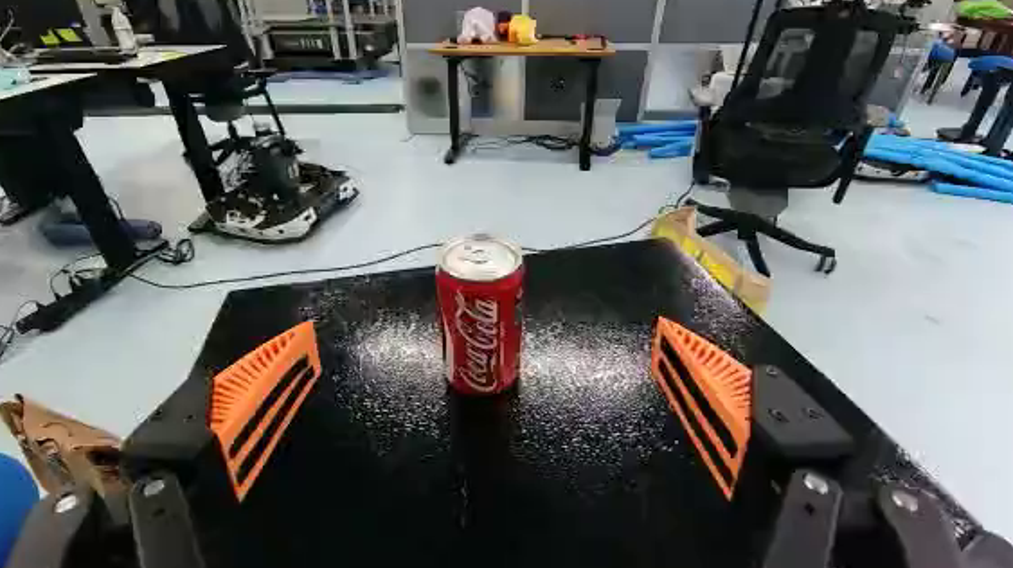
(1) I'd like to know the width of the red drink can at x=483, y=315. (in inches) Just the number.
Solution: 2.1
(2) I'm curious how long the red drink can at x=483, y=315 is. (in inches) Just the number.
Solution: 4.4
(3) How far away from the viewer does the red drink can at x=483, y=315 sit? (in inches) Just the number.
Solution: 10.5
